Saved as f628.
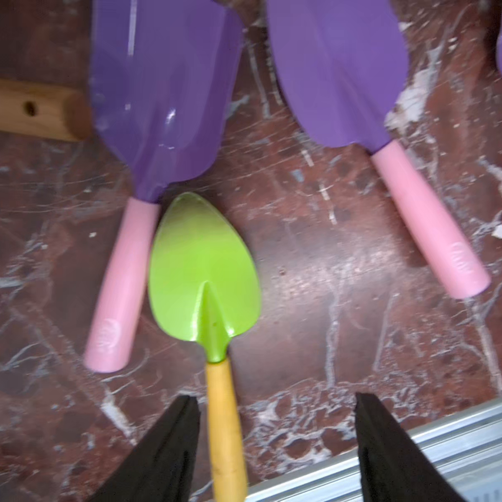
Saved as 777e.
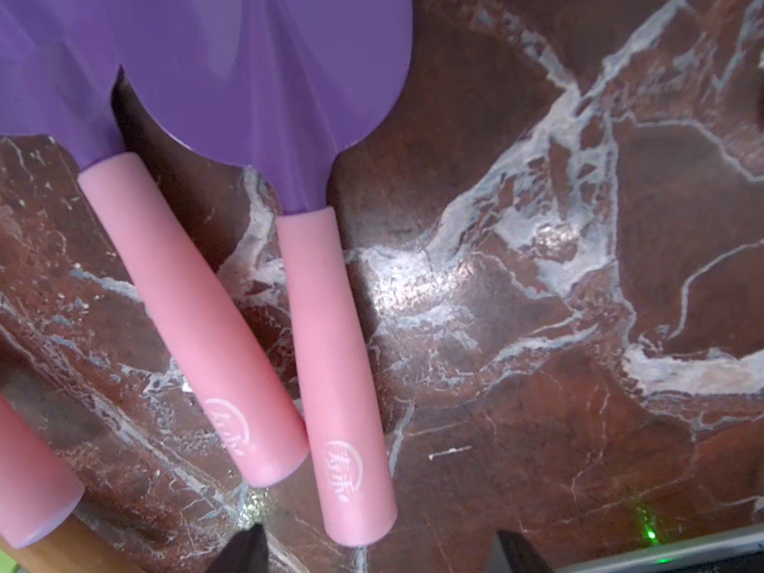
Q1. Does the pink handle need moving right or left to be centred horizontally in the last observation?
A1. right

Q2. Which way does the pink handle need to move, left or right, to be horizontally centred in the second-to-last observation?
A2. left

